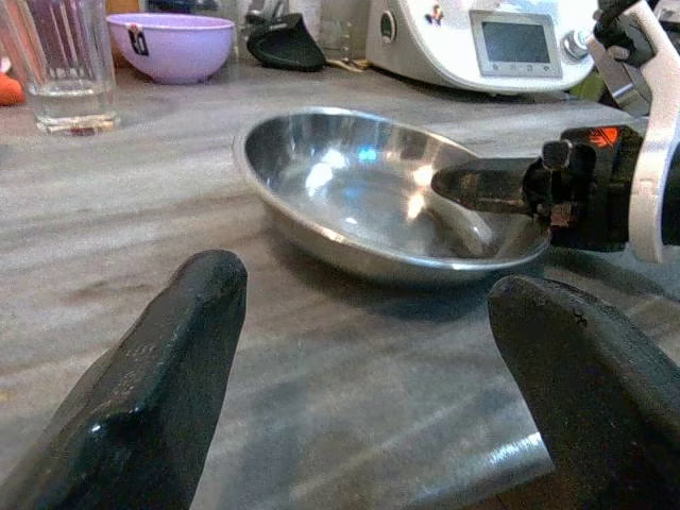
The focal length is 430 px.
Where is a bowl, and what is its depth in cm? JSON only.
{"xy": [175, 48], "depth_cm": 44.6}
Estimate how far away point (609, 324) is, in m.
0.07
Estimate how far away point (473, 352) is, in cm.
15.6
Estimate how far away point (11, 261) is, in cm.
18.5
